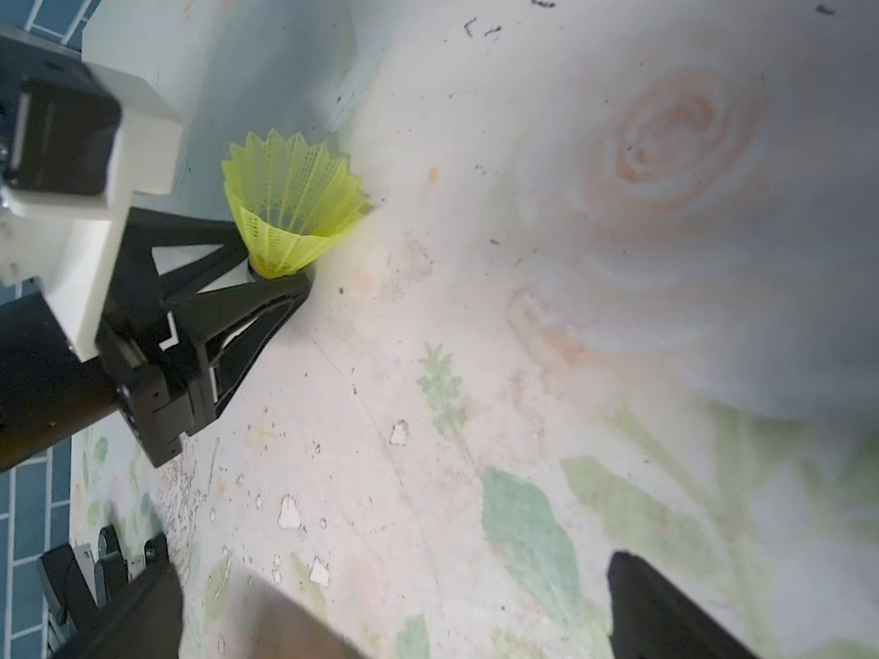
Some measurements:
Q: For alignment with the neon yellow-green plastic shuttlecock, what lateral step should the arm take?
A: left by 0.045m
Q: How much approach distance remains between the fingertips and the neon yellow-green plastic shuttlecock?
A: 0.141m
